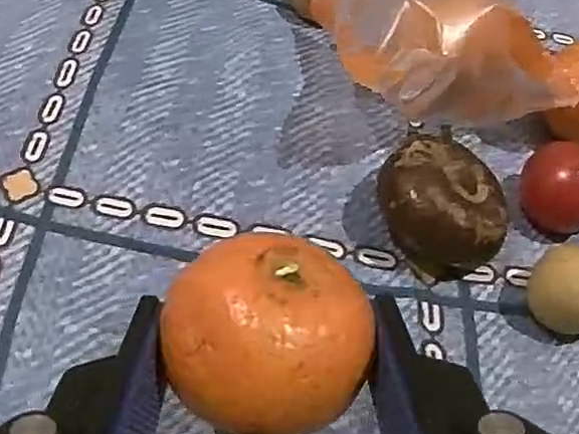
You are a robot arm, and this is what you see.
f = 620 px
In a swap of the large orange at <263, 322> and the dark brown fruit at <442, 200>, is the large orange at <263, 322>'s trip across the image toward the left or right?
right
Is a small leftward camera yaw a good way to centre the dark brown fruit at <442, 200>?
no
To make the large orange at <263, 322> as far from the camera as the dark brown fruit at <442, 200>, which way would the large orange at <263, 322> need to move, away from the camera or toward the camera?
away from the camera
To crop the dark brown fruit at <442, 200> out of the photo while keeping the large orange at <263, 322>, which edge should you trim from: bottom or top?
top
